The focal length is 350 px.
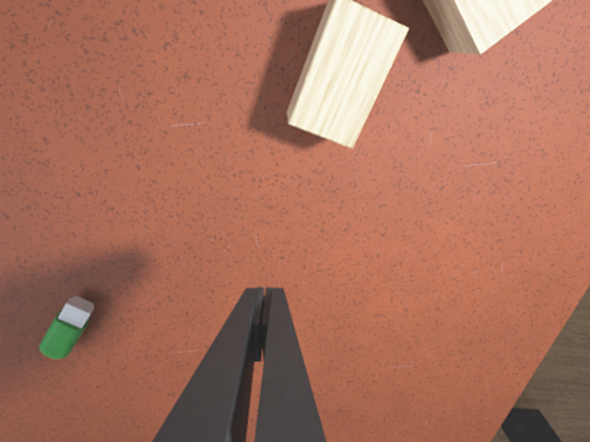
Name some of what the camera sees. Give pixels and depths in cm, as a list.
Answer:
- plug (66,328): 23.2 cm
- block (344,71): 15.3 cm

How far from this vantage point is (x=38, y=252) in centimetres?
22.2

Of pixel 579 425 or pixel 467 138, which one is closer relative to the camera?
pixel 467 138

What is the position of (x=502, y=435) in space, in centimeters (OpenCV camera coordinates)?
(102.3, 105.5, 173.5)

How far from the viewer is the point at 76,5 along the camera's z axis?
0.541ft

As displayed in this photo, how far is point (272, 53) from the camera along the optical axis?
17.8 cm

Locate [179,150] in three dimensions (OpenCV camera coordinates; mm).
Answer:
(-65, -39, 197)

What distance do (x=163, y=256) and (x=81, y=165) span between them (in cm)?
7.1

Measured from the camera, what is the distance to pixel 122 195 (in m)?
0.208

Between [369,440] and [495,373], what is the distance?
0.128 m

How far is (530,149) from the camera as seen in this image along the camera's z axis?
20.7cm

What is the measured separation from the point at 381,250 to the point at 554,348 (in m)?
1.698

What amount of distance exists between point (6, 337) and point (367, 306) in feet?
0.848

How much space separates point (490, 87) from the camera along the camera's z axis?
0.190 metres

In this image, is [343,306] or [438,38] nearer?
[438,38]

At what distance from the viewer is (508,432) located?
5.023ft

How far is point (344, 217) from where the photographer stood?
221mm

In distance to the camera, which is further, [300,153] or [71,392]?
[71,392]
